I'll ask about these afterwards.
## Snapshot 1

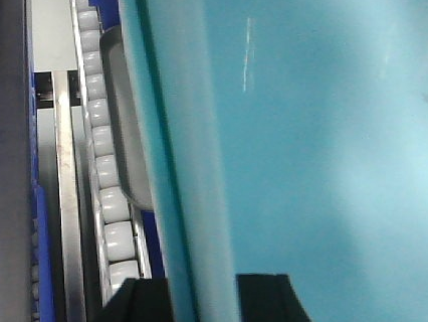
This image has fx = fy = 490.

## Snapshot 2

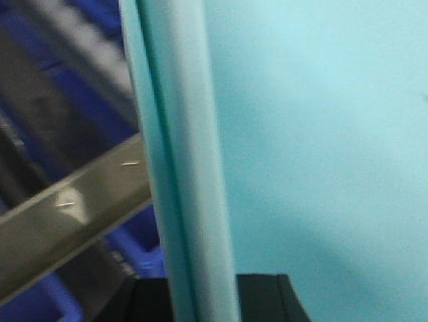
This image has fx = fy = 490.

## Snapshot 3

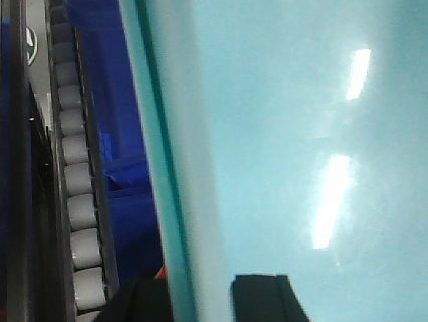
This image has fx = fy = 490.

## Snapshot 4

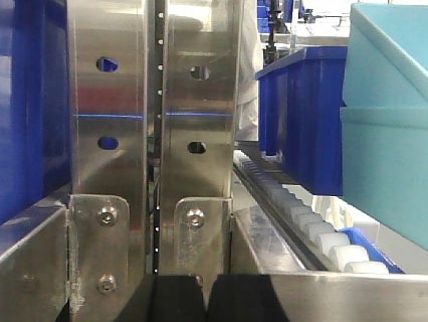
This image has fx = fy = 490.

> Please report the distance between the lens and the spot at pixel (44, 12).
331 millimetres
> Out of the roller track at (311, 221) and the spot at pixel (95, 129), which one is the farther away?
the roller track at (311, 221)
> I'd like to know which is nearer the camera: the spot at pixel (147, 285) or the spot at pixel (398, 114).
the spot at pixel (147, 285)
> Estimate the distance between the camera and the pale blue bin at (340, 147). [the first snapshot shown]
199 millimetres
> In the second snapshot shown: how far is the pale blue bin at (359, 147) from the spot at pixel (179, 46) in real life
107 millimetres
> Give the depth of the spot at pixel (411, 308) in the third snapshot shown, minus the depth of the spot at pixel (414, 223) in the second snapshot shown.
41 millimetres
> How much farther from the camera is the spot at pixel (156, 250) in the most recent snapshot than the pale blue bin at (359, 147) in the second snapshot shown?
185 millimetres
